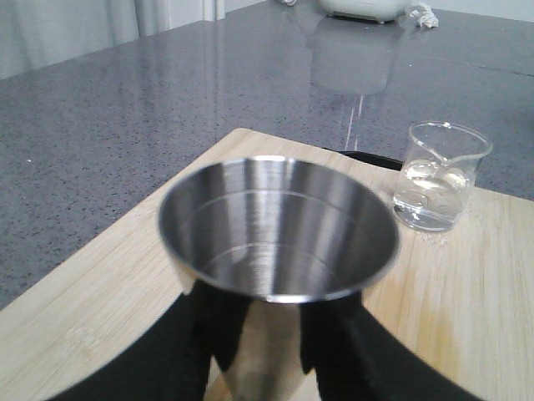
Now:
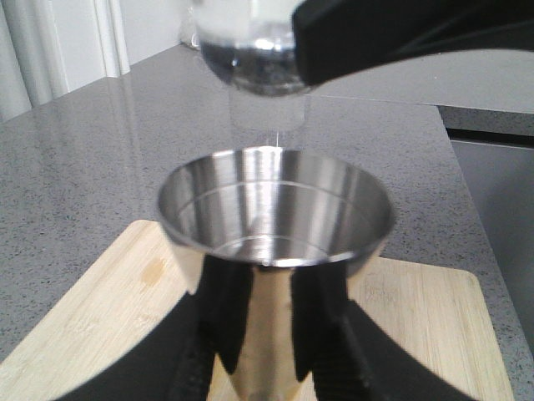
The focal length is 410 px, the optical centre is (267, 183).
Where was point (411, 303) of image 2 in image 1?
[498, 222]
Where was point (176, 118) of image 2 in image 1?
[268, 59]
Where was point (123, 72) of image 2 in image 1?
[219, 17]
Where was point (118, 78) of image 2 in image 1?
[214, 23]
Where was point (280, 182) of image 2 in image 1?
moved
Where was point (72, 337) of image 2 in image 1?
hidden
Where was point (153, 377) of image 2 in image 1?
on the gripper
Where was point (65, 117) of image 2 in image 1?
[168, 47]
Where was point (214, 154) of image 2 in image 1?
moved
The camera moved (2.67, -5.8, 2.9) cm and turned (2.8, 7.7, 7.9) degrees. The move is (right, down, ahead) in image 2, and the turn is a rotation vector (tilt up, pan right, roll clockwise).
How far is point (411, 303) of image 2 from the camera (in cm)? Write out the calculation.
In image 1: (498, 222)
Lens distortion: small
Corrected for the turn = (498, 222) rotated by (-2.8, -7.7, -7.9) degrees = (435, 213)
Parallax in y = 213 - 303 = -90 px
Pixels from centre = 213 - 183 = 30 px
Depth = (focal length * move down - pixels from centre * move ahead) / parallax = (410 * (-5.8) - 30 * 2.9) / (-90) = (-2378 - 87) / (-90) = -2465 / (-90) = 27.4 cm
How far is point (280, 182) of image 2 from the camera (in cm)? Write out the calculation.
In image 1: it moved, so can't triangulate
Estimated depth ≈ 10.5 cm
